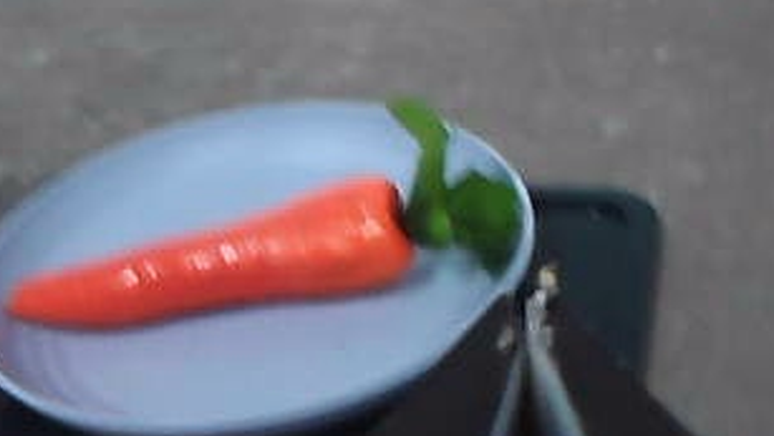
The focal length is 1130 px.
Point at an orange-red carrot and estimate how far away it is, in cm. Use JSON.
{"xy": [336, 240], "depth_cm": 39.9}
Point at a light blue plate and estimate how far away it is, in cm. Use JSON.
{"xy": [235, 374], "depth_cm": 38.4}
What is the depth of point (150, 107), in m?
0.580
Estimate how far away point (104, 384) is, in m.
0.382
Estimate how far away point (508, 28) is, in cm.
63.9
